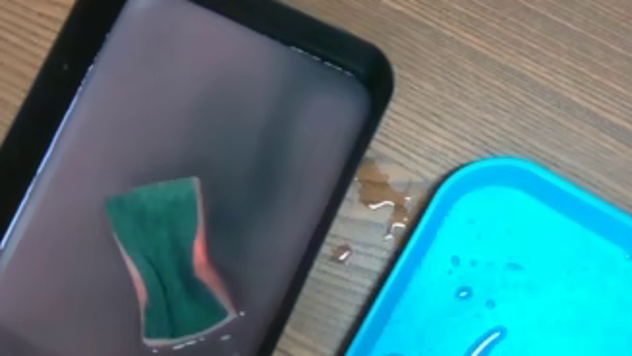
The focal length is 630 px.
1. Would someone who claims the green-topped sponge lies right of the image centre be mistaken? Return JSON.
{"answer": "yes"}
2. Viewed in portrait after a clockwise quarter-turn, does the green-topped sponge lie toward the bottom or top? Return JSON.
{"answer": "top"}
